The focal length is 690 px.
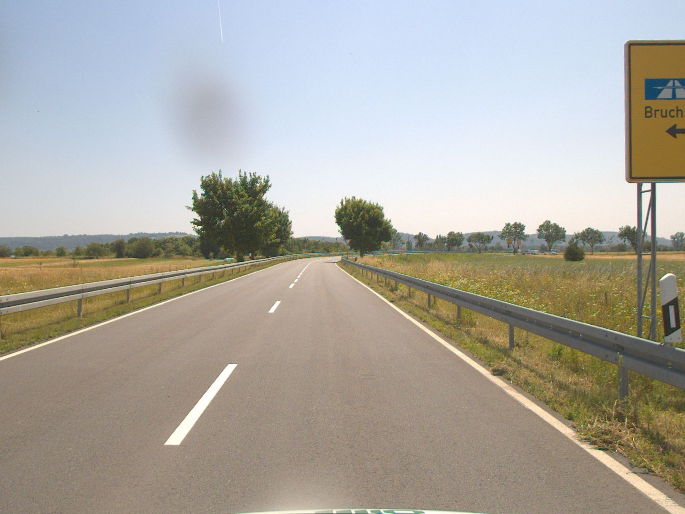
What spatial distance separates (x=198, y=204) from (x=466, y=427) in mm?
67714

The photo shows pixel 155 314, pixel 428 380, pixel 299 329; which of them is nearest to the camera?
pixel 428 380

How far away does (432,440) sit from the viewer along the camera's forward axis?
5.70 metres

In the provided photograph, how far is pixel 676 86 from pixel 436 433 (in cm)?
584

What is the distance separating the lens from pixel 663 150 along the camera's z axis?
7.93 meters

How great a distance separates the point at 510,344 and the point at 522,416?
4694mm

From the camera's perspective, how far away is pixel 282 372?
879 cm

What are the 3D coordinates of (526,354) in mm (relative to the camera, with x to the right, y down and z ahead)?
(2697, 1357, 10171)

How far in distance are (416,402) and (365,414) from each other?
747mm

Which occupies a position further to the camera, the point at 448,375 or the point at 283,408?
the point at 448,375

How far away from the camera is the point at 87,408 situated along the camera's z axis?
22.2 ft

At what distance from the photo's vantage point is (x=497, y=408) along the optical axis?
693 cm

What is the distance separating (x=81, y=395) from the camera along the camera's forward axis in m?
7.41

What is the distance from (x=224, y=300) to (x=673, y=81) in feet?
50.9

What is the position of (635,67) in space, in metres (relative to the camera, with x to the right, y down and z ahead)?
(3.80, -2.34, 9.01)

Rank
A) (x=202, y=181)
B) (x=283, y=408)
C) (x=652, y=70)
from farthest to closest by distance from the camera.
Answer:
(x=202, y=181), (x=652, y=70), (x=283, y=408)

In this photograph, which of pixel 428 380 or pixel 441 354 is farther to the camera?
pixel 441 354

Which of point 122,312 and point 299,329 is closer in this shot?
point 299,329

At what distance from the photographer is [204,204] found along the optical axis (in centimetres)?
7103

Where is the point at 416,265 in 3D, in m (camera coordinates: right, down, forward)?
(3.68, 0.42, 34.26)

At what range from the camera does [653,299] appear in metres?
12.4

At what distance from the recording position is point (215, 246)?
75.1 m

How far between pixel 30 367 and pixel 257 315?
7.70 meters
